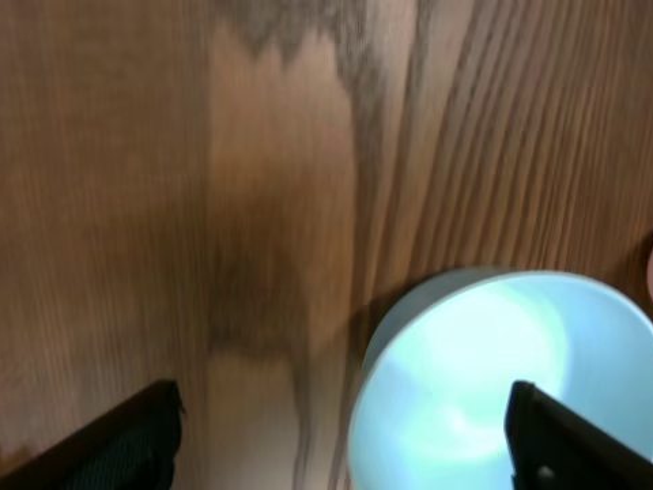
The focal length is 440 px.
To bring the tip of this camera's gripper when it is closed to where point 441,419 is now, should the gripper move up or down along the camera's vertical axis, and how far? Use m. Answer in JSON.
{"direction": "down", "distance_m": 0.047}

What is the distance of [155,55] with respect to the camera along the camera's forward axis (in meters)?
0.162

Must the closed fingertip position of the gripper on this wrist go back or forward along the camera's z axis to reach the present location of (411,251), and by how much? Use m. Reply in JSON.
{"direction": "forward", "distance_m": 0.090}

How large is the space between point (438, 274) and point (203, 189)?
0.103m

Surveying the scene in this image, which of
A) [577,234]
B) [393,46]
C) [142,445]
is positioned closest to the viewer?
[142,445]

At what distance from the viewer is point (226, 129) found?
17.0 centimetres

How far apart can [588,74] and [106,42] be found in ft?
0.603

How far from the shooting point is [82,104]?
6.51 inches

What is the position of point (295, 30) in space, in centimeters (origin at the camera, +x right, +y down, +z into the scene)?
(-1.1, -7.9, 16.3)

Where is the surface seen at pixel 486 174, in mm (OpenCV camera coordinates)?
(66, -29, 179)

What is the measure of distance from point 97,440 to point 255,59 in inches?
5.42

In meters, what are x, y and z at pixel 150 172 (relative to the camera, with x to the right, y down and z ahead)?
(-0.067, -0.028, 0.172)

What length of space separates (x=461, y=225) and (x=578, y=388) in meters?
0.091

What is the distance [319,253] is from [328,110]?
57 millimetres

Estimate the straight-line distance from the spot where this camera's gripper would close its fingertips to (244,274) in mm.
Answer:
99

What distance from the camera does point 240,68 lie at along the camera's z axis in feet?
0.541

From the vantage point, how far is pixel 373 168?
0.176 metres

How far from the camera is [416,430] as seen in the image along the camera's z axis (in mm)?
201

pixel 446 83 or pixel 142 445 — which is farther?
pixel 446 83

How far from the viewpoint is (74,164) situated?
0.558ft

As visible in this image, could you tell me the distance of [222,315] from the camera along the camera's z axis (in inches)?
7.39

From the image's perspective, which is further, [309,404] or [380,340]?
[309,404]

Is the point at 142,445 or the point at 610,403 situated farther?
the point at 610,403

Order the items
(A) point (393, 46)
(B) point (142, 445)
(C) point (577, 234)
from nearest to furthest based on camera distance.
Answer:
(B) point (142, 445) < (A) point (393, 46) < (C) point (577, 234)

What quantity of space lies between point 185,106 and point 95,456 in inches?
5.19

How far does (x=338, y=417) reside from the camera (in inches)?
7.98

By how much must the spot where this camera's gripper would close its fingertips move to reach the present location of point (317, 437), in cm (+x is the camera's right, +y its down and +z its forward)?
(-0.7, 5.5, 11.0)
